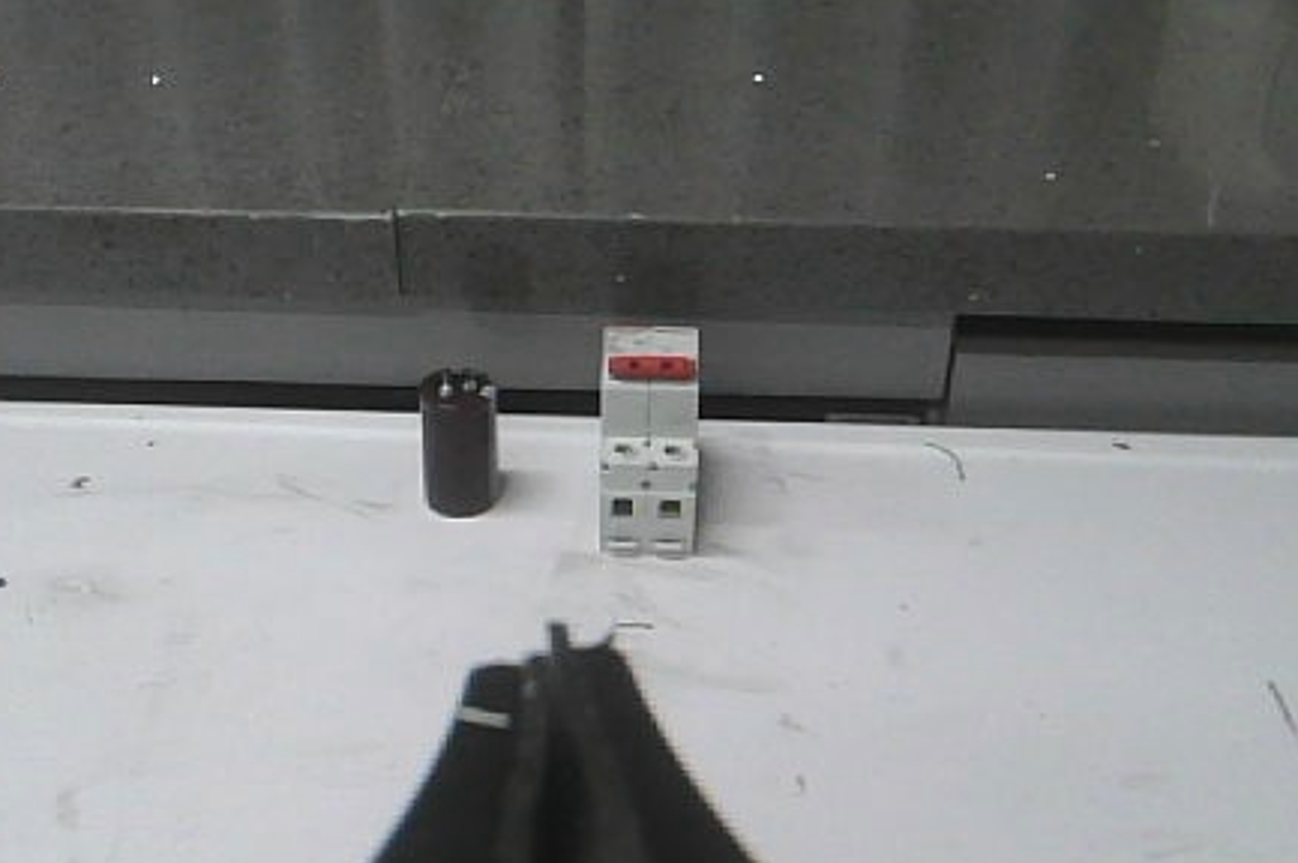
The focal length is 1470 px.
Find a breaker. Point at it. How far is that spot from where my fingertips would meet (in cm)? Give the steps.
Where the fingertips would meet: at (564, 772), depth ≈ 11.7 cm
Breaker: at (646, 492), depth ≈ 53.2 cm
Ahead = object depth - fingertip depth = 53.2 - 11.7 = 41.5 cm
Right of the fingertips ≈ 4.0 cm
Down from the fingertips ≈ 1.4 cm
Total distance = sqrt(ahead^2 + right^2 + down^2) = sqrt(41.5^2 + 4.0^2 + 1.4^2) = 41.7 cm
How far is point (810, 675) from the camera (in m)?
0.492
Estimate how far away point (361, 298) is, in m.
0.606
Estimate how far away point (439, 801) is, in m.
0.090
